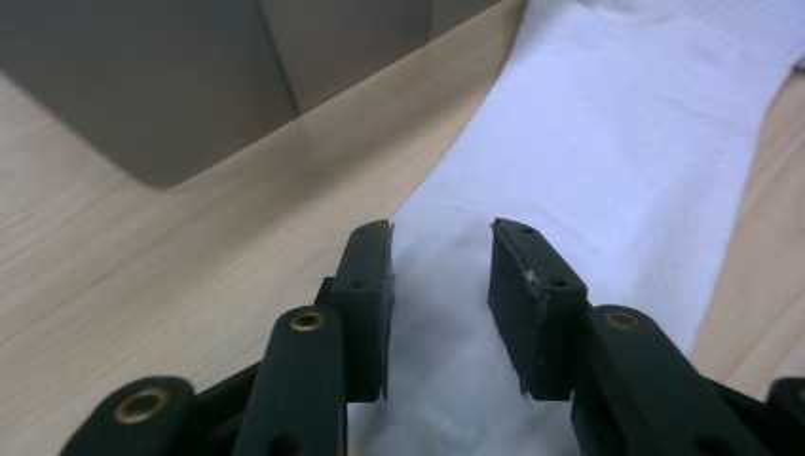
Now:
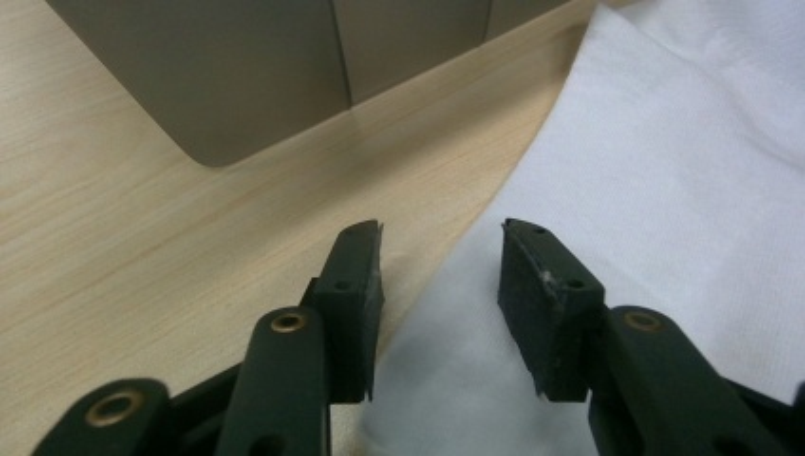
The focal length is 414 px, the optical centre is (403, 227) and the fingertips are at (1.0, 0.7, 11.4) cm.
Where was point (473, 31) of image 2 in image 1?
[416, 32]
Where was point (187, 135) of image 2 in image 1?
[127, 159]
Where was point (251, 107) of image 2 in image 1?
[192, 125]
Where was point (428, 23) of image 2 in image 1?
[367, 28]
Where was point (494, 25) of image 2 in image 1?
[436, 25]
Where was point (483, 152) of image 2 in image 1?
[434, 153]
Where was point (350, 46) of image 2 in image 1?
[289, 57]
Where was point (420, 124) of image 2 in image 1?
[369, 128]
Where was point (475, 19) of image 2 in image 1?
[416, 21]
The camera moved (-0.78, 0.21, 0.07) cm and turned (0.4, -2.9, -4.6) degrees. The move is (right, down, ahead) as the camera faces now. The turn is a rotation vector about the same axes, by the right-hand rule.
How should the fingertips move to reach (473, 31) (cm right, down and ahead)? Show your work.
Match in image 1: (416, 32)
Lens distortion: small
Corrected for the turn = (416, 32) rotated by (-0.4, 2.9, 4.6) degrees = (452, 37)
Shift in x = 452 − 473 = -21 px
Pixels from centre = 452 − 403 = 49 px
Depth = (focal length × move right − pixels from centre × move ahead) ÷ shift = (414 × (-0.78) − 49 × 0.07) ÷ (-21) = (-322.92 − 3.43) ÷ (-21) = -326.35 ÷ (-21) = 15.5 cm
Right of the camera = (x − centre x) × depth ÷ focal length = (473 − 403) × 15.5 ÷ 414 = 2.6 cm
Down from the camera = (y − centre y) × depth ÷ focal length = (31 − 227) × 15.5 ÷ 414 = -7.3 cm
Offset = (right, down, depth) − fingertips = (2.6, -7.3, 15.5) − (1.0, 0.7, 11.4) = (1.6, -8.0, 4.1) cm
Between the fingers? no
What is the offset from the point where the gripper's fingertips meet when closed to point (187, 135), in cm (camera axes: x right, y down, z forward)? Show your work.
Match in image 1: (127, 159)
Lens distortion: small
Corrected for the turn = (127, 159) rotated by (-0.4, 2.9, 4.6) degrees = (163, 144)
Shift in x = 163 − 187 = -24 px
Pixels from centre = 163 − 403 = -240 px
Depth = (focal length × move right − pixels from centre × move ahead) ÷ shift = (414 × (-0.78) − (-240) × 0.07) ÷ (-24) = (-322.92 − (-16.8)) ÷ (-24) = -306.12 ÷ (-24) = 12.8 cm
Right of the camera = (x − centre x) × depth ÷ focal length = (187 − 403) × 12.8 ÷ 414 = -6.7 cm
Down from the camera = (y − centre y) × depth ÷ focal length = (135 − 227) × 12.8 ÷ 414 = -2.8 cm
Offset = (right, down, depth) − fingertips = (-6.7, -2.8, 12.8) − (1.0, 0.7, 11.4) = (-7.7, -3.5, 1.4) cm
Between the fingers? no
